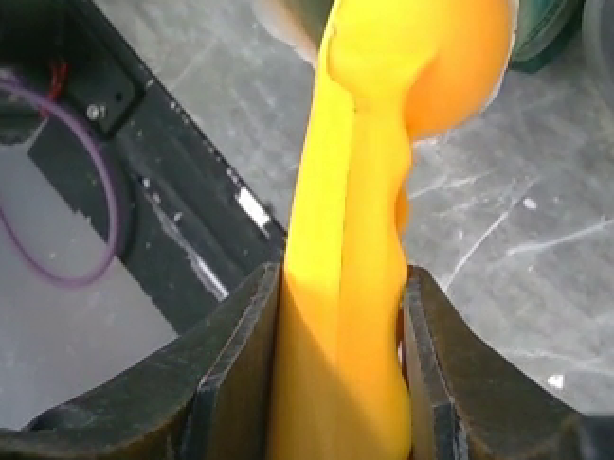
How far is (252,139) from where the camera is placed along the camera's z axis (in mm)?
507

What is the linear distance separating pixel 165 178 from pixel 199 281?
7.7 cm

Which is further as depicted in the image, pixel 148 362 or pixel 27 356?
pixel 27 356

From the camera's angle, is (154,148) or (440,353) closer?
(440,353)

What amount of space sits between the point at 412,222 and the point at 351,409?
35.6 centimetres

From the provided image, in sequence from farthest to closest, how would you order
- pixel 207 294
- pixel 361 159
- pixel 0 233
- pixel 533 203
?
pixel 0 233, pixel 207 294, pixel 533 203, pixel 361 159

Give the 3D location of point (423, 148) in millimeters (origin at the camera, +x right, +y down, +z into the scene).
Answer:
(72, -50, 452)

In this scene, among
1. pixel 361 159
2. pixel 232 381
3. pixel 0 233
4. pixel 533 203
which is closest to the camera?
pixel 232 381

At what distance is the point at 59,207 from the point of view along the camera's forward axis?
0.590 m

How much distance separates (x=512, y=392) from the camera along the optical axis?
81 mm

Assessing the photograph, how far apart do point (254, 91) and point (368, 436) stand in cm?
41.0

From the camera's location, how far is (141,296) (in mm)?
567

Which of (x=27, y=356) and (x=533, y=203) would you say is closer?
(x=533, y=203)

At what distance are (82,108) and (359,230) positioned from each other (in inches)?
18.55

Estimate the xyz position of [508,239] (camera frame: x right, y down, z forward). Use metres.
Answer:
(0.120, 0.006, 0.437)

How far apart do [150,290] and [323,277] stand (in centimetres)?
45.0

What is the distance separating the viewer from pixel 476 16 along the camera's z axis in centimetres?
17.4

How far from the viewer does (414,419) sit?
0.108m

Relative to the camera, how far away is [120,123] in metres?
0.552

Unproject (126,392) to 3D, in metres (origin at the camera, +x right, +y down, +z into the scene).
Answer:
(-0.020, 0.018, 0.085)

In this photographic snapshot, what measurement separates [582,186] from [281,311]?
33.0cm

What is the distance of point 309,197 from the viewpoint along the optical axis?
0.453 feet

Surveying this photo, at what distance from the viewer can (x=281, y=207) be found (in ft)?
1.657
